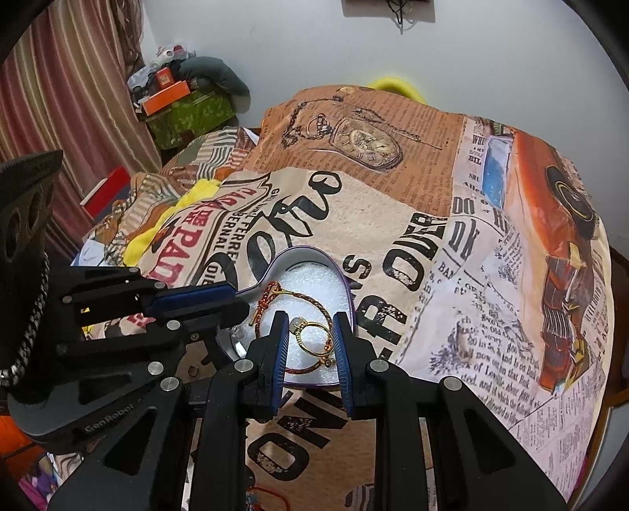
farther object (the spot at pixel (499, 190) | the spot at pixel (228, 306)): the spot at pixel (499, 190)
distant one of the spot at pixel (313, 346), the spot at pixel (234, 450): the spot at pixel (313, 346)
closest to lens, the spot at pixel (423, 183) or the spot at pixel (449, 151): the spot at pixel (423, 183)
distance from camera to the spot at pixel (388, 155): 35.5 centimetres
